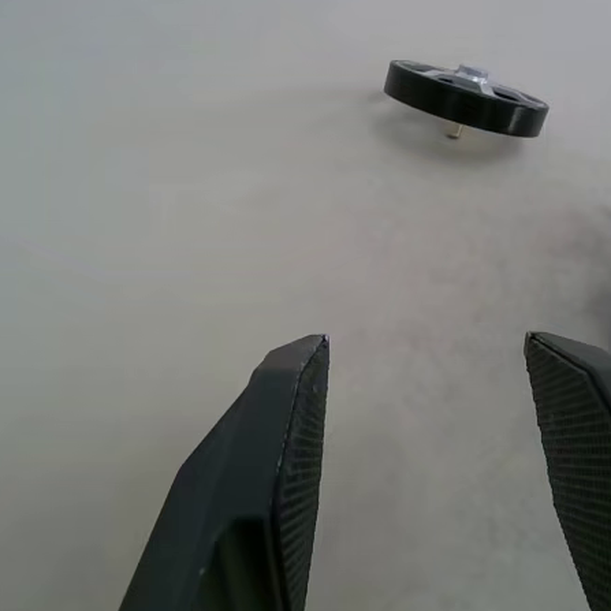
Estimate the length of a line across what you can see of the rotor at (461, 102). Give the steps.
Physical span ≈ 7.7 cm
Opposite edges: (386, 77), (540, 128)
Span in pixels = √((540 - 386)² + (128 - 77)²) = 162 px
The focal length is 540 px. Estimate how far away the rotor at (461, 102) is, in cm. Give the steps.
Distance = focal length · physical span / span in pixels = 540 · 7.7 / 162 = 25.7 cm
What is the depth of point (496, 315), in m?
0.19
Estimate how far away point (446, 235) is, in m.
0.22
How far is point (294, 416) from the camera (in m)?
0.07
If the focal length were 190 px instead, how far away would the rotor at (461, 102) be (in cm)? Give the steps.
Distance = focal length · physical span / span in pixels = 190 · 7.7 / 162 = 9.0 cm
